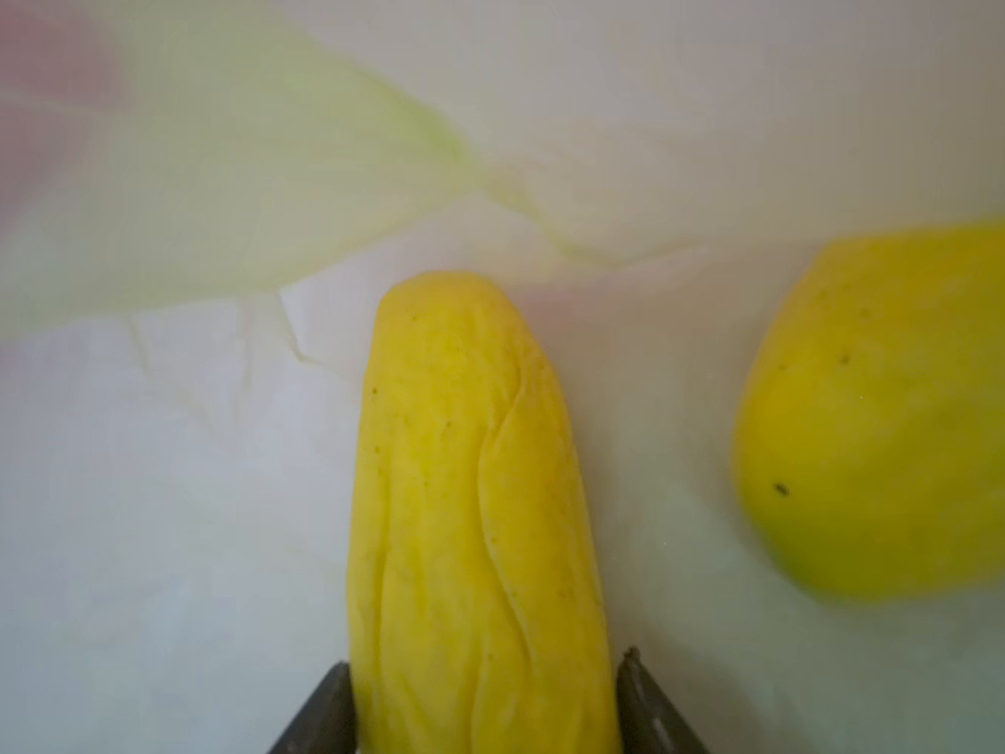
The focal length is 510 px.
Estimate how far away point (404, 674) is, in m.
0.08
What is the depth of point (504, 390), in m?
0.09
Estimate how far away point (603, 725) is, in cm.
7.8
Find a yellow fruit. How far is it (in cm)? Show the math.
Location: (458, 480)
Endpoints: (348, 591), (597, 566)
Apparent size = √((597 − 348)² + (591 − 566)²) = 250 px
Physical size ≈ 4.5 cm
Distance from the camera = focal length × physical size / apparent size = 510 × 4.5 / 250 = 9.2 cm
